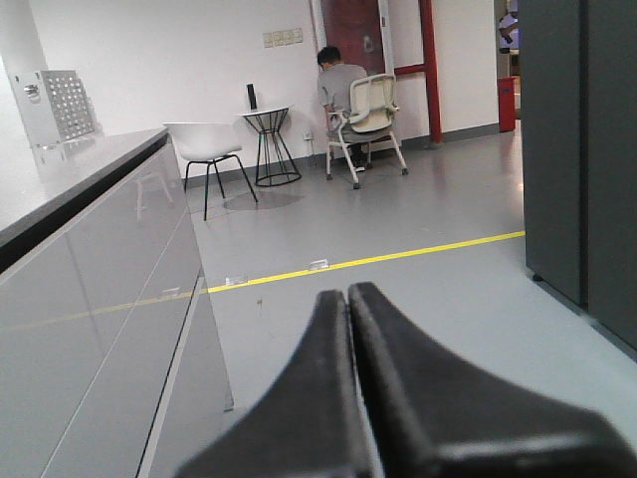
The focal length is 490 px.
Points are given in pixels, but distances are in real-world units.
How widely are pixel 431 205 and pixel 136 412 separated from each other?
280.9 centimetres

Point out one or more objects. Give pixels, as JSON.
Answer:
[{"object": "countertop", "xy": [70, 183]}, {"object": "small table", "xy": [267, 139]}, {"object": "white chair", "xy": [204, 144]}, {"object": "seated person", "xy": [343, 84]}]

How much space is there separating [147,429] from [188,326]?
369 millimetres

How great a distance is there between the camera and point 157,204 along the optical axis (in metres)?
1.084

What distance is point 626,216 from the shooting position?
144.8 cm

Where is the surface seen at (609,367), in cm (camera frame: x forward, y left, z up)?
(154.7, -94.5, -47.0)

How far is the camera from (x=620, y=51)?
1.364 m

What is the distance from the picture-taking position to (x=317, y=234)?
308.4 cm

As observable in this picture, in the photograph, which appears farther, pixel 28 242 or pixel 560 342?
pixel 560 342

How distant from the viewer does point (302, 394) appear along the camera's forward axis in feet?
0.224

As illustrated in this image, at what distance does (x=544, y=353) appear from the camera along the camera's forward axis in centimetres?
166.4

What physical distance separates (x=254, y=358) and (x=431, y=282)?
89.6 centimetres

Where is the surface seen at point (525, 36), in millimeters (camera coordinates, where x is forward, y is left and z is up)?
(1823, -802, 669)

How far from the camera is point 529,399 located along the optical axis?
6.2 cm

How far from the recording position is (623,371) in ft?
4.980

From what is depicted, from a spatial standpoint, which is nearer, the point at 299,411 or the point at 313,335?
the point at 299,411

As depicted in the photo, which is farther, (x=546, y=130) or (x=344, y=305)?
(x=546, y=130)

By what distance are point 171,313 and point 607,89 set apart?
1.362 meters
